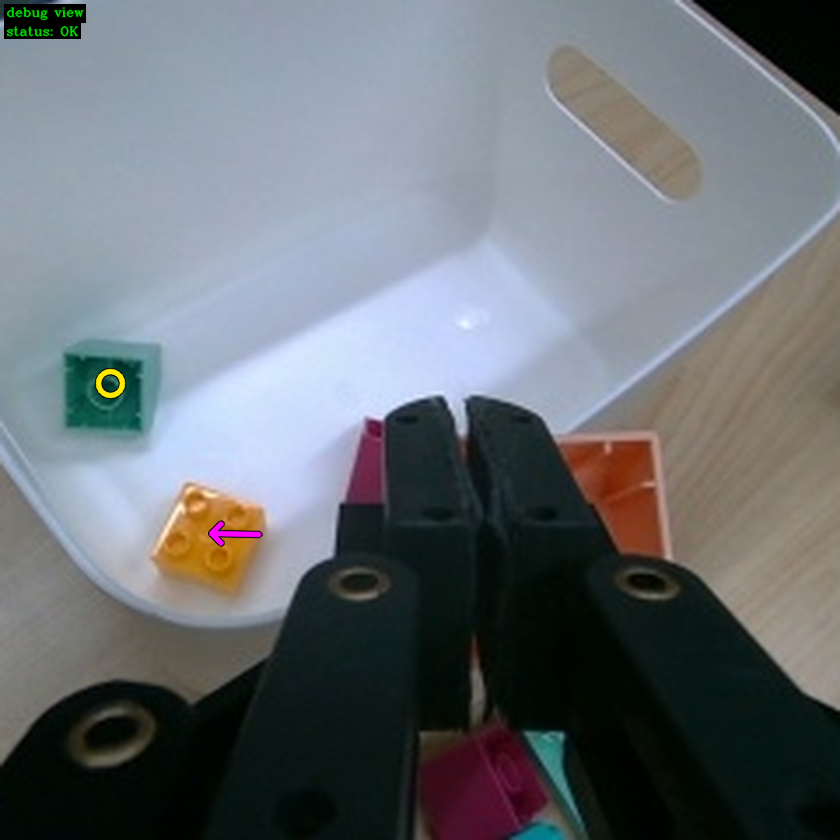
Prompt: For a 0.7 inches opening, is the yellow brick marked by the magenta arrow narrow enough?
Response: no

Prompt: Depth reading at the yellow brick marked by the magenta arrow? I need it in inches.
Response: 11.2 inches

